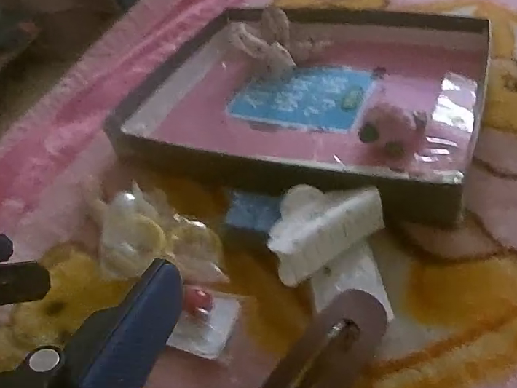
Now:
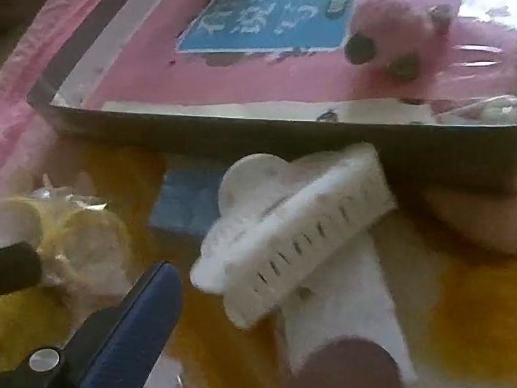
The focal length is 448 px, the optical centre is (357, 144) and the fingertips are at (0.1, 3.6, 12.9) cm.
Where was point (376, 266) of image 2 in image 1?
[370, 258]
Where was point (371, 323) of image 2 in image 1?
[369, 287]
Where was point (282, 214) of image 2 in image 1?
[325, 218]
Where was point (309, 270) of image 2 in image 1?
[333, 255]
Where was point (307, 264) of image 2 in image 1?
[333, 251]
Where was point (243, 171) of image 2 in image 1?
[296, 194]
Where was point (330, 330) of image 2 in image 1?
[344, 289]
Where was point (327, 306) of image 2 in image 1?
[341, 277]
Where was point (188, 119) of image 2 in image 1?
[248, 160]
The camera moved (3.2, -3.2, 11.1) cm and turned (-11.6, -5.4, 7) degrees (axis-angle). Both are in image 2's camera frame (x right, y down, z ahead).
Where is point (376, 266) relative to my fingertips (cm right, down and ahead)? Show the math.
Match in image 1: (370, 258)
Lens distortion: small
With the camera's turn undone = (370, 258) rotated by (11.6, 5.4, -7) degrees = (420, 161)
Parallax in y = 161 - 266 = -105 px
Pixels from centre = 161 - 144 = 17 px
Depth = (focal length * move down - pixels from centre * move ahead) / parallax = (448 * (-3.2) - 17 * 11.1) / (-105) = (-1433.6 - 188.7) / (-105) = -1622.3 / (-105) = 15.5 cm
Right of the camera = (x - centre x) * depth / focal length = (376 - 357) * 15.5 / 448 = 0.7 cm
Down from the camera = (y - centre y) * depth / focal length = (266 - 144) * 15.5 / 448 = 4.2 cm
Offset = (right, down, depth) - fingertips = (0.7, 4.2, 15.5) - (0.1, 3.6, 12.9) = (0.6, 0.6, 2.6) cm
Between the fingers? no
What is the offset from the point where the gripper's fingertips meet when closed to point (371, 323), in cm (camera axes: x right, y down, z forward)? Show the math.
Match in image 1: (369, 287)
Lens distortion: small
With the camera's turn undone = (369, 287) rotated by (11.6, 5.4, -7) degrees = (422, 188)
Parallax in y = 188 - 323 = -135 px
Pixels from centre = 188 - 144 = 44 px
Depth = (focal length * move down - pixels from centre * move ahead) / parallax = (448 * (-3.2) - 44 * 11.1) / (-135) = (-1433.6 - 488.4) / (-135) = -1922 / (-135) = 14.2 cm
Right of the camera: about 0.5 cm
Down from the camera: about 6.0 cm
Offset = (right, down, depth) - fingertips = (0.5, 6.0, 14.2) - (0.1, 3.6, 12.9) = (0.4, 2.4, 1.3) cm
Between the fingers? no
